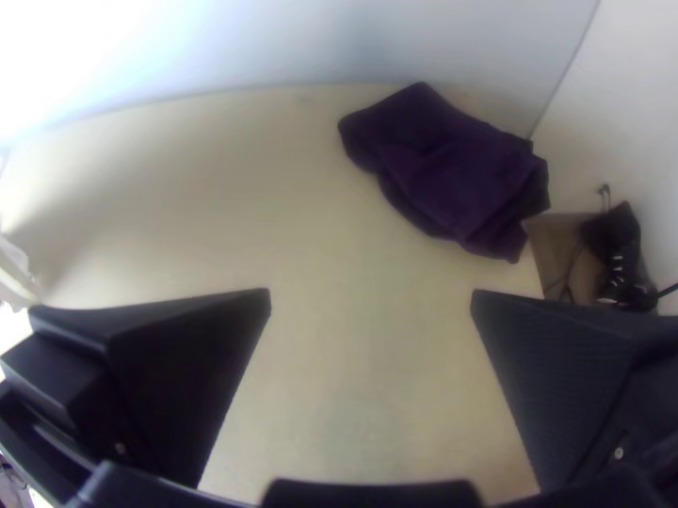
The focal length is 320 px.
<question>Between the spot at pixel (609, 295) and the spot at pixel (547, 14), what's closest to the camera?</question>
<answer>the spot at pixel (547, 14)</answer>
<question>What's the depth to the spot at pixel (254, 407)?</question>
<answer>12.8 in</answer>
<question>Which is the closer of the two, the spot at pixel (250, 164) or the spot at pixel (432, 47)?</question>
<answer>the spot at pixel (250, 164)</answer>
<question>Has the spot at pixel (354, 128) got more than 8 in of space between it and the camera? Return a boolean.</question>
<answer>true</answer>
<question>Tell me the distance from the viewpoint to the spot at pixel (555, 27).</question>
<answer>17.4 in</answer>
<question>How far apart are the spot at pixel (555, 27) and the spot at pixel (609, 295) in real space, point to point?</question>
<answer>51.0 in</answer>
